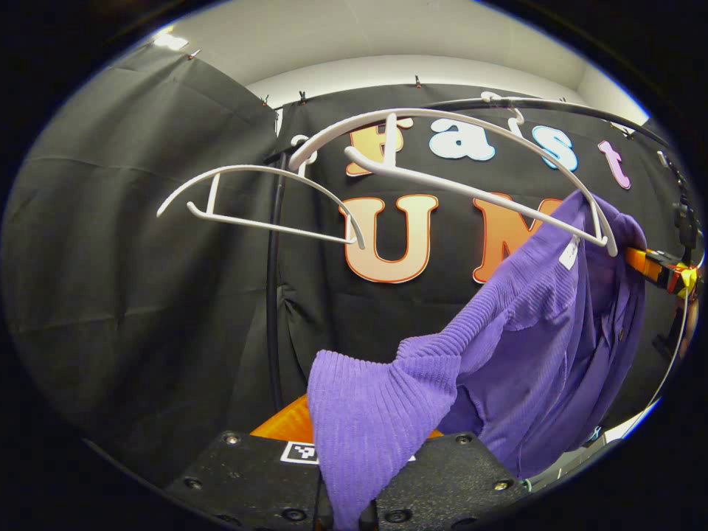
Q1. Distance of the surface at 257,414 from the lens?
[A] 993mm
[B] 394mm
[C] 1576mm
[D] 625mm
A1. D

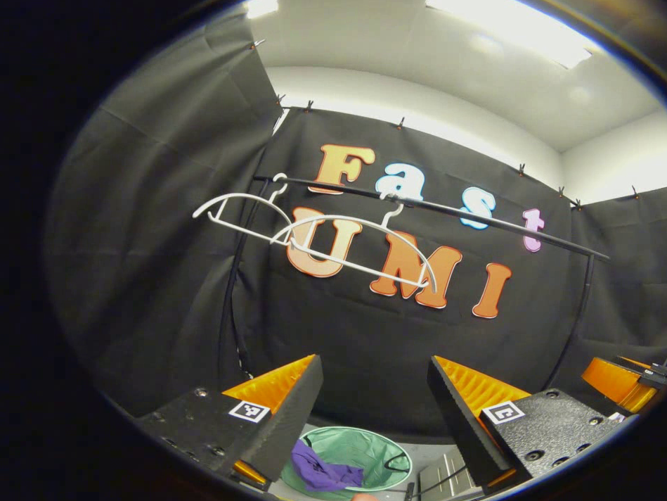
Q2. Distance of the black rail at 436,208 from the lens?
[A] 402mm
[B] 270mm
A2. A

